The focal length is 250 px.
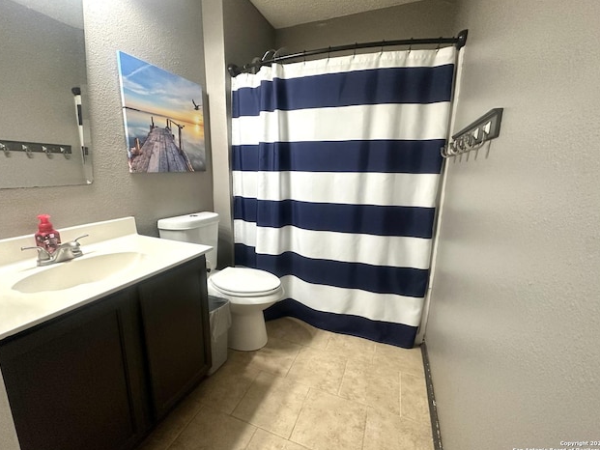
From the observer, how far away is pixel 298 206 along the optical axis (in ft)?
5.75

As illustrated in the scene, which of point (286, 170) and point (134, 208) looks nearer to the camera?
point (134, 208)

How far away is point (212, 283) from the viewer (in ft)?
4.90

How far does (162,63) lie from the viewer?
1.45 m

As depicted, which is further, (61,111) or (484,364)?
(61,111)

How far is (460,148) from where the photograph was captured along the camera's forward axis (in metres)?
1.10

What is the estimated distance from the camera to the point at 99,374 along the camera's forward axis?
787 millimetres

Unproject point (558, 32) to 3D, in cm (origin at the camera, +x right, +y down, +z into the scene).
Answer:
(51, -38, 50)

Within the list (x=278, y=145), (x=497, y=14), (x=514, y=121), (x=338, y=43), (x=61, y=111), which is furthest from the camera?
(x=338, y=43)

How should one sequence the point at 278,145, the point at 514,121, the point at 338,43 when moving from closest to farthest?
1. the point at 514,121
2. the point at 278,145
3. the point at 338,43

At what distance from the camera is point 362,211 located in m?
1.61

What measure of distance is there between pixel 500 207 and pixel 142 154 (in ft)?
5.28

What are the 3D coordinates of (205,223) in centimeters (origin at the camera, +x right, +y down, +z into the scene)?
(-61, -1, 160)

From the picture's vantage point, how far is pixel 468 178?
1039mm

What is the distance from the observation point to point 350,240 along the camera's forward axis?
1.66m

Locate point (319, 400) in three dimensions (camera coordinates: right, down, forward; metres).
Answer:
(0.10, 0.91, 1.30)

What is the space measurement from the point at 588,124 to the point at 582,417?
45cm

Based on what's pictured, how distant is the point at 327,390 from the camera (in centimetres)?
136

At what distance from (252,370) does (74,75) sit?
1713 mm

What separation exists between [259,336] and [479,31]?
1.95 m

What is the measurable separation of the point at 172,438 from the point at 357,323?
1198 millimetres

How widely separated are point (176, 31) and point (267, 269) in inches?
64.9

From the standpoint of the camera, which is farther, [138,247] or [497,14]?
[138,247]
